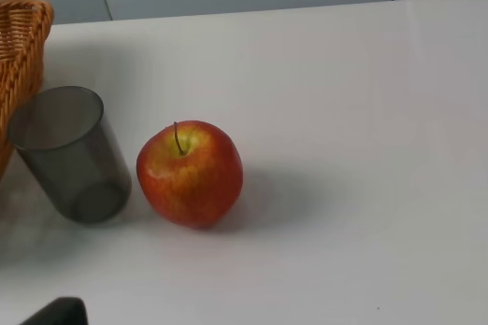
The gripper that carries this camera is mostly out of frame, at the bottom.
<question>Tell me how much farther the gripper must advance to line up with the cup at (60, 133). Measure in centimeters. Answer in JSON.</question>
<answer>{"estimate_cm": 31.3}</answer>
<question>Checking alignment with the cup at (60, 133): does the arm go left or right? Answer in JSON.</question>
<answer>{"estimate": "left"}</answer>
